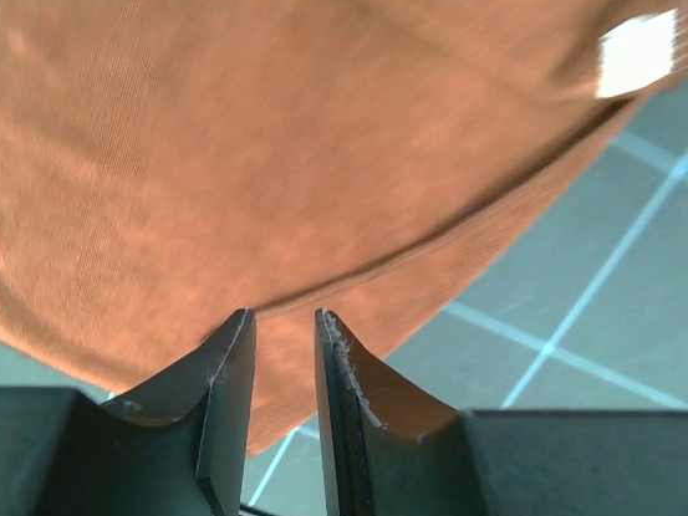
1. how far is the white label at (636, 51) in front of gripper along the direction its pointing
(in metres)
0.128
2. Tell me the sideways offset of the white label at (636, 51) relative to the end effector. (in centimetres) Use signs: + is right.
+15.5
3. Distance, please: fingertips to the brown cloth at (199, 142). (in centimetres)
12.4
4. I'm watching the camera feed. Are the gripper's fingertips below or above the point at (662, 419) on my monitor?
above
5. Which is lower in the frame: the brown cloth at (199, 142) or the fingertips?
the fingertips
